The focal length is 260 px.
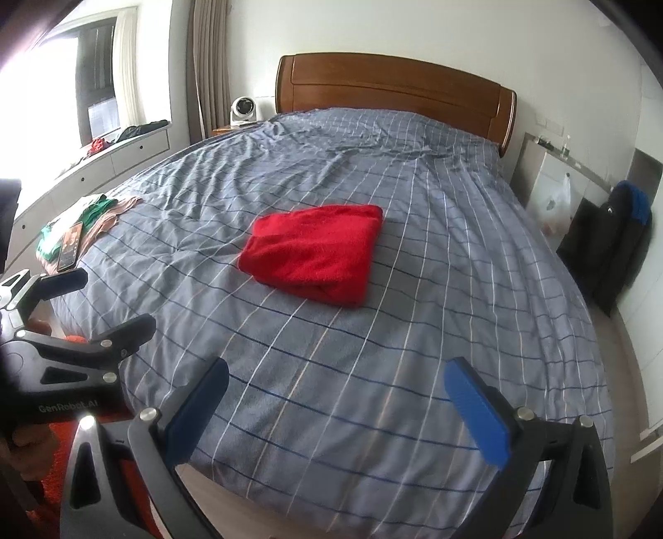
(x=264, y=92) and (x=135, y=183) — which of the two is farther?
(x=264, y=92)

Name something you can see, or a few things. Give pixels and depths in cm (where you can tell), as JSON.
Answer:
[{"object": "bed", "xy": [372, 373], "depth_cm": 27.0}, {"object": "red garment", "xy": [315, 255], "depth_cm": 35.3}, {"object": "phone", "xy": [70, 245]}]

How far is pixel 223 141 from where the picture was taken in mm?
965

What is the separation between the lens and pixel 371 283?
375 mm

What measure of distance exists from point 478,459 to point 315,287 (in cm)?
29.7

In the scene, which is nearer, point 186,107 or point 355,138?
point 355,138

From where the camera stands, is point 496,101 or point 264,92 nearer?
point 496,101

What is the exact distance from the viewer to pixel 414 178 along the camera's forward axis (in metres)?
0.73

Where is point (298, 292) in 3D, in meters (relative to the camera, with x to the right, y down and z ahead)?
(-0.049, 0.013, 0.344)

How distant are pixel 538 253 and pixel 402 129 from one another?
1.06 meters

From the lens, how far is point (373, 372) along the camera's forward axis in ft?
0.89

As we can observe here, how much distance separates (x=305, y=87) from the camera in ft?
4.91

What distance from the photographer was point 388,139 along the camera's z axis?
112.0 cm

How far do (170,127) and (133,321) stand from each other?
2402 mm

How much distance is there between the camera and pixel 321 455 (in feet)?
0.69

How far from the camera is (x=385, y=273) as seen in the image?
0.40 meters

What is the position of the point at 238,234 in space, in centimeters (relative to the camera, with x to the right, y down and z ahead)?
(-18.3, -9.1, 45.0)

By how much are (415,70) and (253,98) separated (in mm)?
1413
